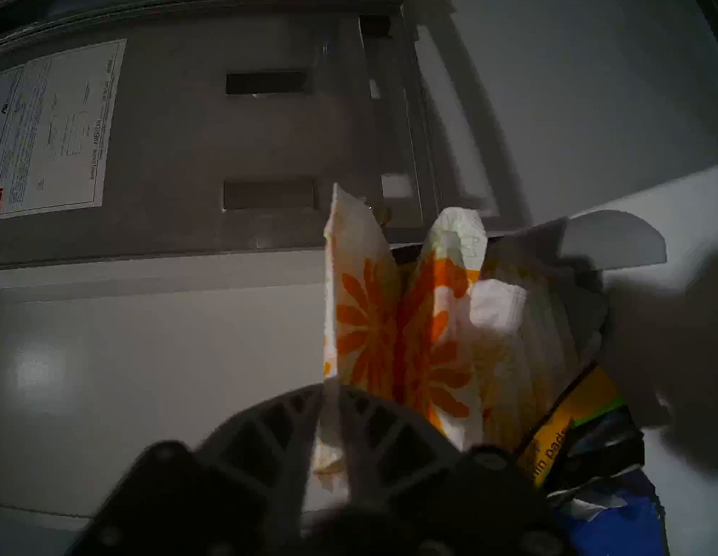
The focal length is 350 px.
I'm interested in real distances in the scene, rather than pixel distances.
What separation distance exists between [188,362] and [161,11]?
543mm

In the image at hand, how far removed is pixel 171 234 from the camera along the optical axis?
289 mm

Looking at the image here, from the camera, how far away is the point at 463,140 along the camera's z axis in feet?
1.393

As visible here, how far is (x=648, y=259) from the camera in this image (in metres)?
0.141

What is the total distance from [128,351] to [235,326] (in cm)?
20.8

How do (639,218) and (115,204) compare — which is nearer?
(639,218)

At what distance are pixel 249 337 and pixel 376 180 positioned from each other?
0.417m

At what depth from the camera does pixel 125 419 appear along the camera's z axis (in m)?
0.571

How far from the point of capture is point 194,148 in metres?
0.310

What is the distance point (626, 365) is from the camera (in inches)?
6.06

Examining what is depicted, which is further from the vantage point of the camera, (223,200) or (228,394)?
(228,394)

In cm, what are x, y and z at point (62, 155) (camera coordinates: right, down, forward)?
(-28.9, -12.4, 28.8)

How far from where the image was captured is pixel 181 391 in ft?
1.951

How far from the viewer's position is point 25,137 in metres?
0.285

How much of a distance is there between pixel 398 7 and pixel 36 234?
0.462m

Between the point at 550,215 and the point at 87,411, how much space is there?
0.829 metres

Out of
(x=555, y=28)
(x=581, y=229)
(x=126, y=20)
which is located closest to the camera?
(x=581, y=229)

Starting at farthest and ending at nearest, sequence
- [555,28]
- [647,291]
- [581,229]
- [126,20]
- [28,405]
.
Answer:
[28,405] > [555,28] > [126,20] > [581,229] > [647,291]

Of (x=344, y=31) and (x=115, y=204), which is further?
(x=344, y=31)

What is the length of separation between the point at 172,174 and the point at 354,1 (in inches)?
11.43

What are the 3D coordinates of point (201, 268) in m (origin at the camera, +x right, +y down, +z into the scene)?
(-0.141, -0.009, 0.302)

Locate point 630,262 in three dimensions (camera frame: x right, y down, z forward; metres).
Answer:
(0.122, -0.008, 0.148)

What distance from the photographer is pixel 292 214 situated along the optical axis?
311mm
